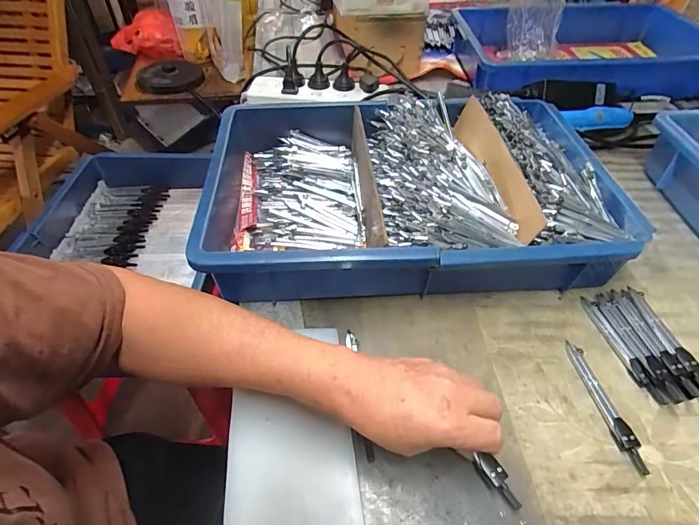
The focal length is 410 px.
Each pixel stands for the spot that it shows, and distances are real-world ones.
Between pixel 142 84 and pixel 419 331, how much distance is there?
33.29 inches

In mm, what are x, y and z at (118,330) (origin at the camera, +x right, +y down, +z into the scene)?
(-159, 47, 283)

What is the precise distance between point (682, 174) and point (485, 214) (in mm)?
271

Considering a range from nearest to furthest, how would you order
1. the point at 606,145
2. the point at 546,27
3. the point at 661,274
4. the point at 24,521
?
the point at 24,521, the point at 661,274, the point at 606,145, the point at 546,27

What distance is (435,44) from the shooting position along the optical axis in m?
0.833

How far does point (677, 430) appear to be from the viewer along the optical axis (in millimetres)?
331

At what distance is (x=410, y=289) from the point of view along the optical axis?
41.1 centimetres

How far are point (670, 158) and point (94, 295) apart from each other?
0.608 meters

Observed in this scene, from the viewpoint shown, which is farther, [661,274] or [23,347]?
[661,274]

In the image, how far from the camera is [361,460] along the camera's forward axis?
31.0 cm

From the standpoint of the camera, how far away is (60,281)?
25.7 centimetres

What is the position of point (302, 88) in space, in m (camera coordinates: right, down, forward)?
(-0.075, -0.279, 0.658)

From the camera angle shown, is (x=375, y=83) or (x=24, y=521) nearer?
(x=24, y=521)

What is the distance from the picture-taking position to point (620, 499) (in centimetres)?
29.9

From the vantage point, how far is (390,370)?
0.292 meters

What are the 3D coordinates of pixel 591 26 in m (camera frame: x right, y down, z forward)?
(0.480, -0.467, 0.814)

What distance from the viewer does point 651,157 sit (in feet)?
1.771

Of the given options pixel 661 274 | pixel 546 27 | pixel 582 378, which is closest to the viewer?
pixel 582 378

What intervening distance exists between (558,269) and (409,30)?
21.15 inches

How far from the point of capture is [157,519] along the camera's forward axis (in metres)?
0.369

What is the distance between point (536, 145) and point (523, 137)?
20 millimetres

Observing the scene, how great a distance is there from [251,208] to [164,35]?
0.728m

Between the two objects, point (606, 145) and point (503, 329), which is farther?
point (606, 145)
